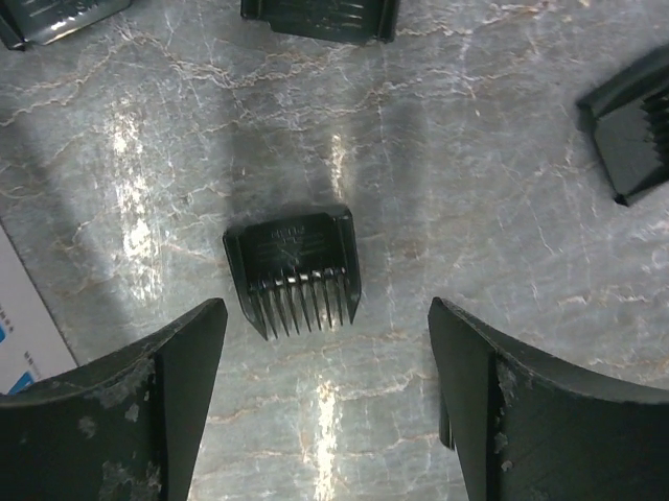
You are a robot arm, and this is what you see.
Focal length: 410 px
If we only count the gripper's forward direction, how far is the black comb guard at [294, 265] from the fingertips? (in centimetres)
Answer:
1.8 cm.
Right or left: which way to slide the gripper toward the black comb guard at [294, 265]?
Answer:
Left.
